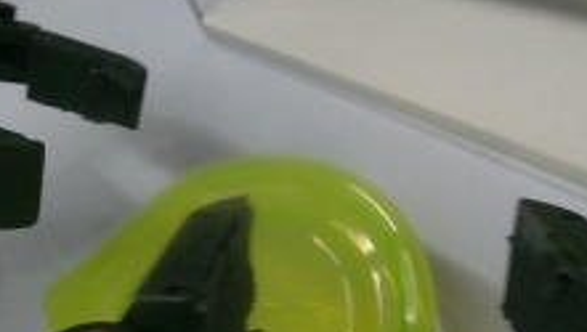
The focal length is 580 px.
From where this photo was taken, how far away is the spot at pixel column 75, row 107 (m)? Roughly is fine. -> 0.21 m
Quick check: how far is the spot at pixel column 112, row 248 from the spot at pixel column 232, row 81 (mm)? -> 169 mm
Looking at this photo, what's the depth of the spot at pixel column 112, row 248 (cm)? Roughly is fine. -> 18 cm
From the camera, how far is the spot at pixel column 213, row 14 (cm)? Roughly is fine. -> 36 cm
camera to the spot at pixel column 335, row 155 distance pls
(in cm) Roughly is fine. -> 27 cm
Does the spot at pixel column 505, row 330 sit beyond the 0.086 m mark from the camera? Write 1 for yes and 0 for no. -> 1
